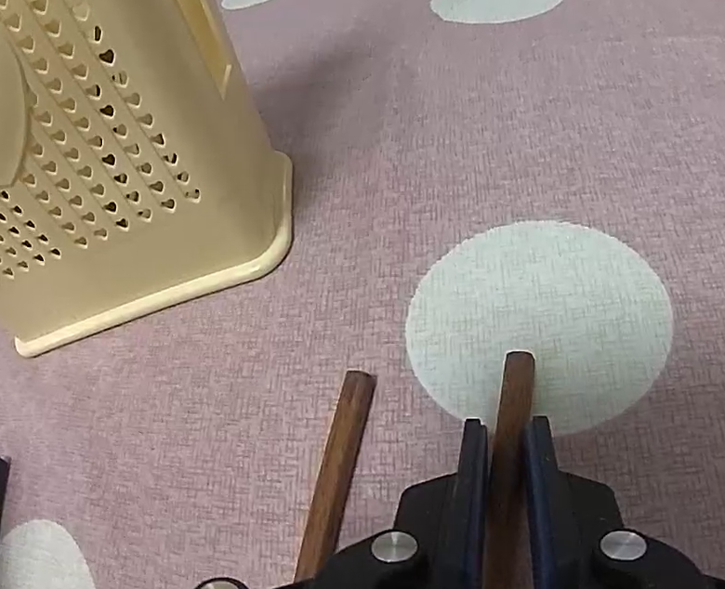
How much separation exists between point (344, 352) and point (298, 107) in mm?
134

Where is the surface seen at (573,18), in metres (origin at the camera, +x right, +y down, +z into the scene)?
(0.092, -0.130, 0.231)

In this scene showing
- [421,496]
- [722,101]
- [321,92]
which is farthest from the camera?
[321,92]

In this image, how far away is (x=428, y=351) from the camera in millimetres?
150

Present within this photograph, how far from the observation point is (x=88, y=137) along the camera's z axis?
14.0 centimetres

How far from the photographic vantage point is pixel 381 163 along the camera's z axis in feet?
0.664

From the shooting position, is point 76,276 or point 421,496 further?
point 76,276

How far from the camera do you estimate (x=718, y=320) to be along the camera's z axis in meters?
0.125

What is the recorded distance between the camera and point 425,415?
0.139m

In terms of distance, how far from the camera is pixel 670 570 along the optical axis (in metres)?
0.062

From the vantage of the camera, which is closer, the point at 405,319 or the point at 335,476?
the point at 335,476

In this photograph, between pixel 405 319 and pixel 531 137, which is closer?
pixel 405 319

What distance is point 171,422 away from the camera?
0.538 feet

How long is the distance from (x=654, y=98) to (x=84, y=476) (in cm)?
23.7

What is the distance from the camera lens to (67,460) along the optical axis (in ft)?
0.554

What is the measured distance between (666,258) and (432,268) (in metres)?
0.068

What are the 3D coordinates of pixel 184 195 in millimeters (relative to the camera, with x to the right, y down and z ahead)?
(-53, -28, 160)

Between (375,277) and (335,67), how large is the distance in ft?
0.447

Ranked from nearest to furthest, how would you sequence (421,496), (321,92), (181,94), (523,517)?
(421,496), (523,517), (181,94), (321,92)

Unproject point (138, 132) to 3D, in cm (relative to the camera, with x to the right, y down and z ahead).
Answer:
(-6.2, -4.2, 14.1)

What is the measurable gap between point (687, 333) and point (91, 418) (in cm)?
18.4

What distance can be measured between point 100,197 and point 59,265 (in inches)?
1.43

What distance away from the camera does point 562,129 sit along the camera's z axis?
0.608 ft
